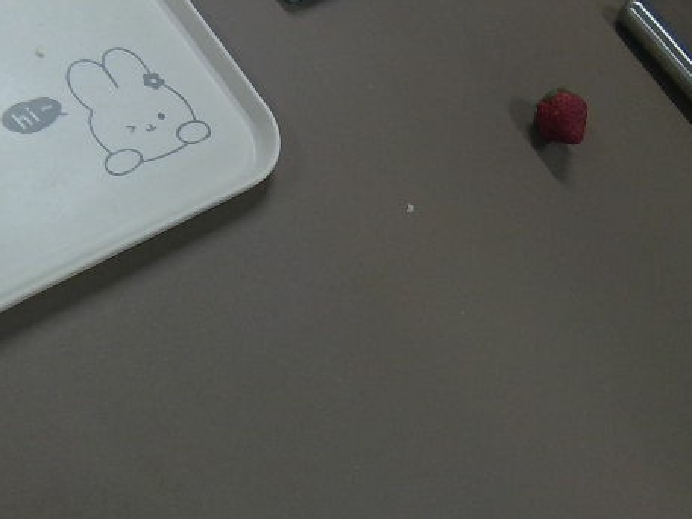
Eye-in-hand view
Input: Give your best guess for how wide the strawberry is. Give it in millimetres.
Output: My estimate is 29 mm.
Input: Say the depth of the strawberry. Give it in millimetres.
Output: Depth: 431 mm.
